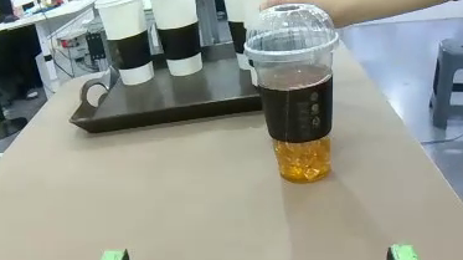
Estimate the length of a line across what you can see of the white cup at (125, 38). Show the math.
Physical span ≈ 7.4 cm
Edges: (108, 44), (147, 31)
Span in the image = √((147 - 108)² + (44 - 31)²) = 41 px
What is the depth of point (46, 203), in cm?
49.1
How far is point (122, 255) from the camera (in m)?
0.12
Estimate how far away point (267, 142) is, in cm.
56.1
